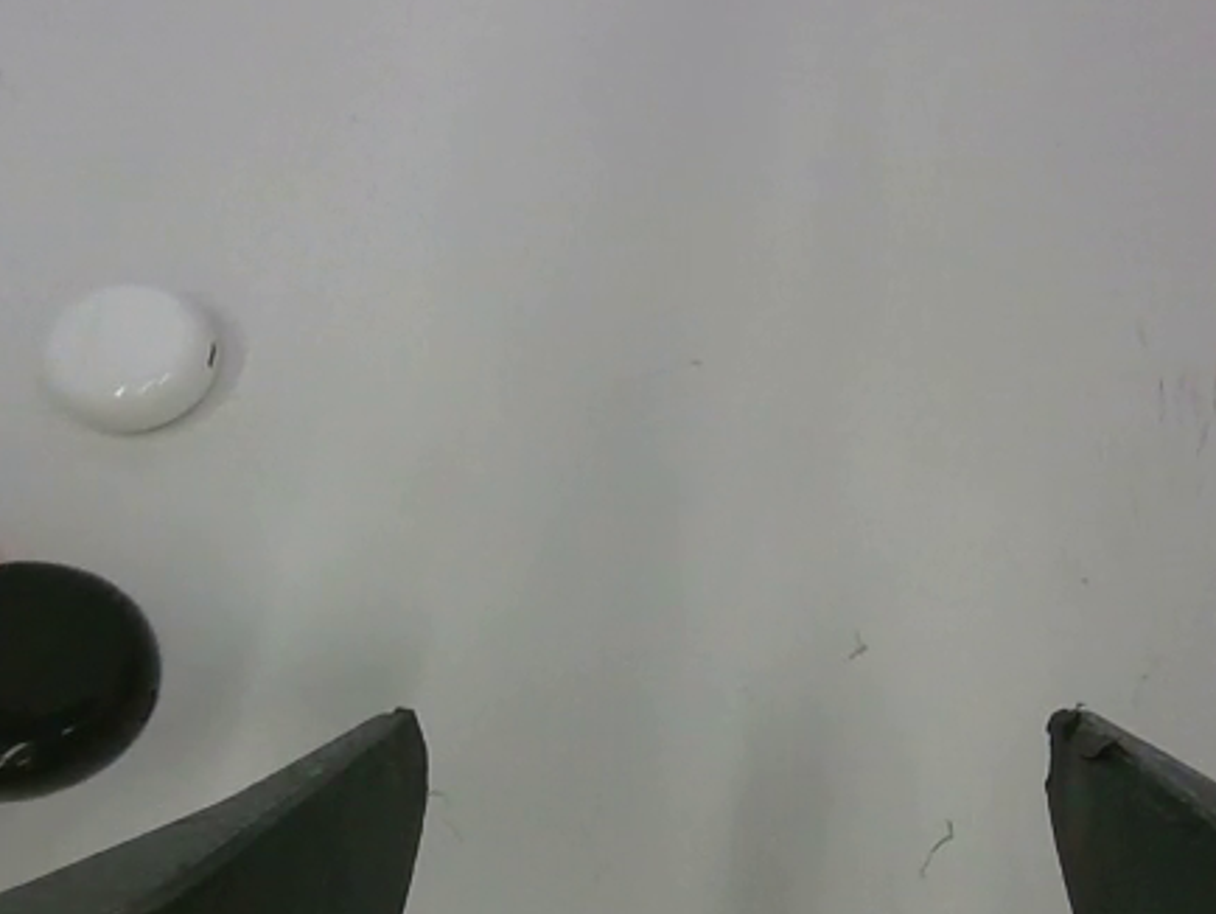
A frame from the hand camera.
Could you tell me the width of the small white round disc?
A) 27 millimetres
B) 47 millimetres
B)

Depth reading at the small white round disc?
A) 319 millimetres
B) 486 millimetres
A)

